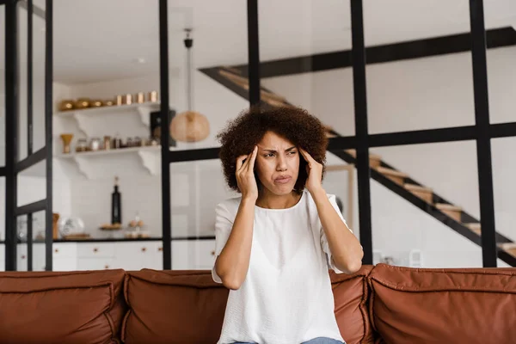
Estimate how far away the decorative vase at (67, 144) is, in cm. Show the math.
Opposite edges: (66, 133), (66, 153)
Actual size ~ 22.2 cm
Apparent size = 153 - 133 = 20 px
Focal length ~ 610 px
Distance from the camera = focal length * actual size / apparent size = 610 * 22.2 / 20 = 677.1 cm
